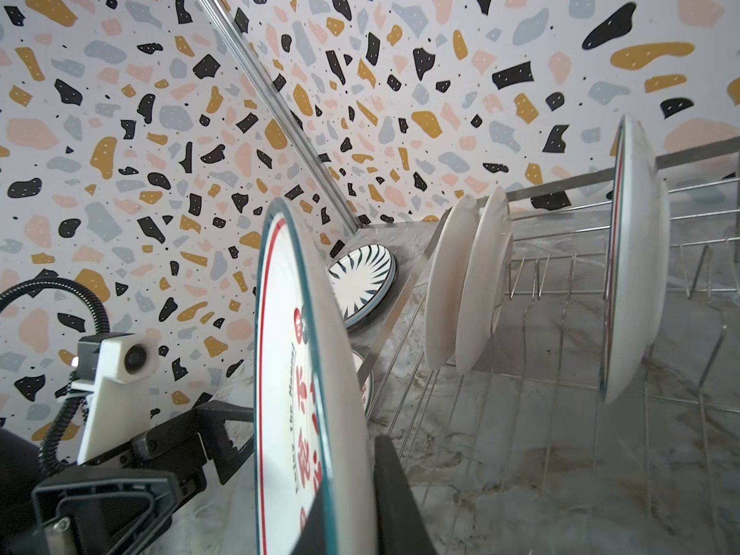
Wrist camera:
Estimate the camera's range to the surface at 178,422. In centimetres, please. about 26.3 cm
How far is the surface at 66,499 from where the picture was taken, in centimetres? about 16.7 cm
Give me the depth of the surface at 310,132. In centimetres, please. about 78.1 cm
Is the distance from the camera to the surface at 585,51 greater than the distance to the surface at 139,47? True or false? false
please estimate depth for the surface at 421,430
In centimetres, please. about 35.9 cm
depth of the surface at 270,275
In centimetres, please. about 17.3 cm
